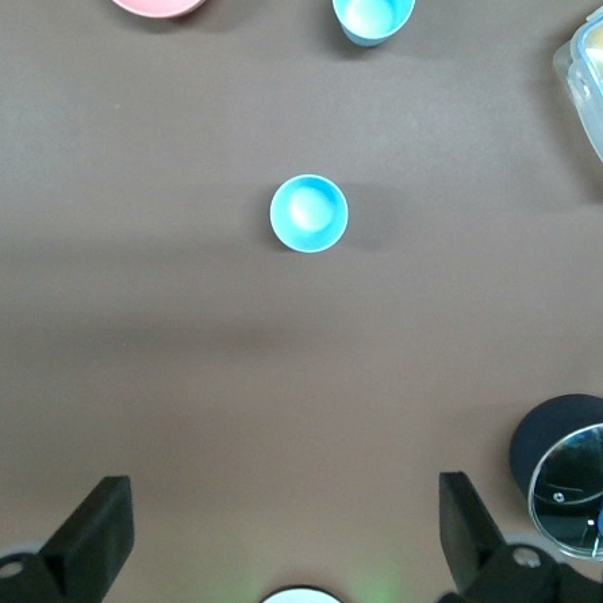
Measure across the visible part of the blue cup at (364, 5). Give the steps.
Actual size ≈ 8.0 cm
Edge pixels: (333, 5), (414, 5)
Apparent size = 414 - 333 = 81 px
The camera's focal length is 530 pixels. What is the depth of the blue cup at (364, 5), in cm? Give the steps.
Depth = focal length * actual size / apparent size = 530 * 8.0 / 81 = 52.3 cm
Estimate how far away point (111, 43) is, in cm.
56.2
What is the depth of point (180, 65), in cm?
56.6
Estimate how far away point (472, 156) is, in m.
0.58
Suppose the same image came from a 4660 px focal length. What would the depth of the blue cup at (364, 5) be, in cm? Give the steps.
Depth = focal length * actual size / apparent size = 4660 * 8.0 / 81 = 460.2 cm
